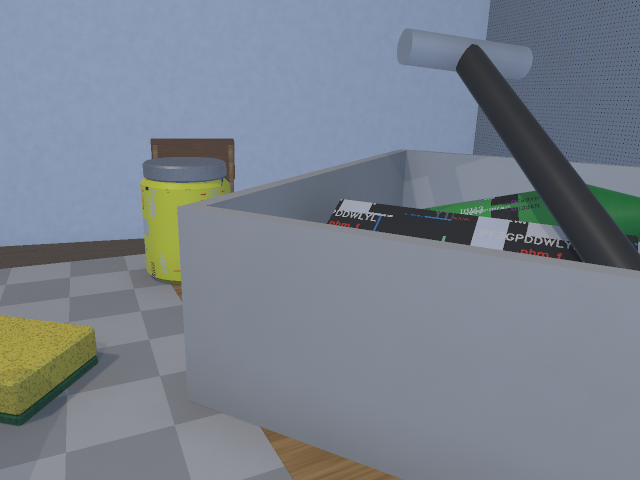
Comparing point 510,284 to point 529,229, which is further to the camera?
point 529,229

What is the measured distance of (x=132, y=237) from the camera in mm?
3688

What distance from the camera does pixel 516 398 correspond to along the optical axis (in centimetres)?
20.2

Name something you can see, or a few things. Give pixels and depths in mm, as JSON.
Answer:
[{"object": "hammer", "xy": [524, 138], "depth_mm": 313}]

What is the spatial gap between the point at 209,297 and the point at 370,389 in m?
0.100

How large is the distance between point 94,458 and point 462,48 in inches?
14.56

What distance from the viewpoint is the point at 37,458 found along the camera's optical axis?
245 millimetres

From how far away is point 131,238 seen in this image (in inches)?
145.17

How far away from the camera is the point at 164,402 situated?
29.2 cm

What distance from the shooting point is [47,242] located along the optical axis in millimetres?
3511

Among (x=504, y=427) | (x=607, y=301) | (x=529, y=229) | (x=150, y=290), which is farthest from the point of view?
(x=150, y=290)

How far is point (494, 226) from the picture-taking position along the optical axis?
0.317 meters

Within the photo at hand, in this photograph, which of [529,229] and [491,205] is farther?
[491,205]

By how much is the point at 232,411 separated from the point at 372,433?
0.284ft

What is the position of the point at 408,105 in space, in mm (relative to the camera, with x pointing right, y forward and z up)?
(748, 4093, 1136)

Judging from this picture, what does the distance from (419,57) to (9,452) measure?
36.5cm

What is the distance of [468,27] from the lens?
4068mm

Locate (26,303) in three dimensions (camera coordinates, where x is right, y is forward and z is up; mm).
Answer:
(-256, 422, -55)
